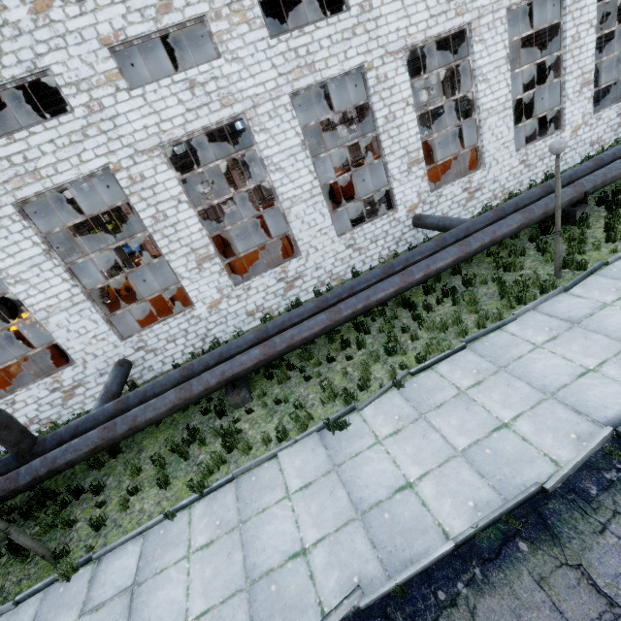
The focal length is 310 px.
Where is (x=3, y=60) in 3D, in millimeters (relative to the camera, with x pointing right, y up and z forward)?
(-7905, 6431, 7992)

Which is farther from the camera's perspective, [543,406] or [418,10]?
[418,10]

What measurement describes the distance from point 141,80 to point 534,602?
24168mm

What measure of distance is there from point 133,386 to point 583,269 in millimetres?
14841

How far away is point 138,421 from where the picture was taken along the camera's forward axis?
775 centimetres

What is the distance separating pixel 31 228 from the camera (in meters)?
9.37

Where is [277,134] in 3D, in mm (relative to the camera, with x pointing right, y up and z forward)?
(-1135, 5973, 10531)

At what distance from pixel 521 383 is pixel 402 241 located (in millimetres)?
8628

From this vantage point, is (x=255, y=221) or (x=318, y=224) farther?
(x=255, y=221)

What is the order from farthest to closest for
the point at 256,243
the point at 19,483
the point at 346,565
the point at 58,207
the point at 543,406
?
the point at 58,207 > the point at 256,243 > the point at 19,483 > the point at 543,406 > the point at 346,565

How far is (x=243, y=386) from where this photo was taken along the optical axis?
8438 mm

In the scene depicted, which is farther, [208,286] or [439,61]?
[439,61]

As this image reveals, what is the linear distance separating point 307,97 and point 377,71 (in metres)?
18.9

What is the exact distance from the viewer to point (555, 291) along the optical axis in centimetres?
771

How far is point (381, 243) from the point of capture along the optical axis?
13172 millimetres

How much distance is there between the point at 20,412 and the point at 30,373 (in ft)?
9.80

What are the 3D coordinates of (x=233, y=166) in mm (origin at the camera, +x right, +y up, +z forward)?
(-6424, 12000, 25859)

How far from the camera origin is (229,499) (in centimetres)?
622

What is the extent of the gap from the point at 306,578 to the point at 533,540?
3.17 metres

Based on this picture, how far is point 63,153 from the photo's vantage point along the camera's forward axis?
353 inches

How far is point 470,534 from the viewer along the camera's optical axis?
4234mm

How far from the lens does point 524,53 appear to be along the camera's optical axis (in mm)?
23016

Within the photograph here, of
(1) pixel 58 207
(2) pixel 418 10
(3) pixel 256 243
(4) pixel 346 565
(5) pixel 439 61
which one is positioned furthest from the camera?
(5) pixel 439 61
